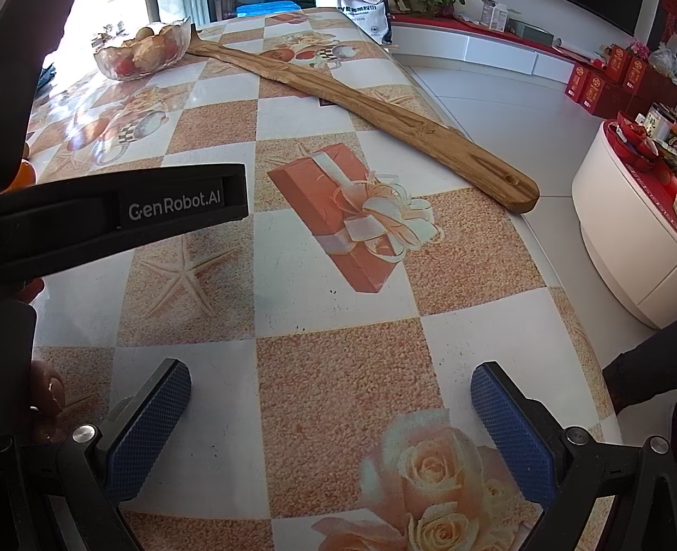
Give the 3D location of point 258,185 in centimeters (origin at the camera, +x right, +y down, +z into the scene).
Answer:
(-4.3, -4.8, 17.1)

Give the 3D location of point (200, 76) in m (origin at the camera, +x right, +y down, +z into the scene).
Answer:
(-0.135, -0.196, 0.270)

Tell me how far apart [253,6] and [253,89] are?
1.37 m

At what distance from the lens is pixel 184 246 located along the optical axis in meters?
0.15

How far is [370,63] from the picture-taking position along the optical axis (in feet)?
0.88

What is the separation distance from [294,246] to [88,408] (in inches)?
4.51

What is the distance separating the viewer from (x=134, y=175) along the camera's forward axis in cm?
6.9

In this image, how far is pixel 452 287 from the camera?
0.445 feet

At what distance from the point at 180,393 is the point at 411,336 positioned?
0.281 feet

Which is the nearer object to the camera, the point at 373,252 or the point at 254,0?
the point at 373,252

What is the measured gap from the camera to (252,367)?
0.12m

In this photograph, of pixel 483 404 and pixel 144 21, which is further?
pixel 144 21

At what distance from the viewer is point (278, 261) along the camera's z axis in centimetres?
14.3

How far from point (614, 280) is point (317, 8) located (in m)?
1.07

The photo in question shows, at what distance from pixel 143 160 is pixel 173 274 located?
106 mm

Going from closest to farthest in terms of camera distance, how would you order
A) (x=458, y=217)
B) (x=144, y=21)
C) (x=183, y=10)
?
(x=458, y=217) < (x=144, y=21) < (x=183, y=10)

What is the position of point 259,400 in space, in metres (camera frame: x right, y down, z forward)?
(-0.027, 0.043, 0.109)

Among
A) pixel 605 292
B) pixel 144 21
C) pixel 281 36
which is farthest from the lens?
pixel 144 21

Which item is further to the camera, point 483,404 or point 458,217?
point 458,217

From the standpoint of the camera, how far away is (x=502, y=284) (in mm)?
134

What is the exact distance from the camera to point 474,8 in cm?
149.8

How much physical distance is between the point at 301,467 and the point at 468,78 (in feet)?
6.77

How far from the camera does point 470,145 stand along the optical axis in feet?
0.58
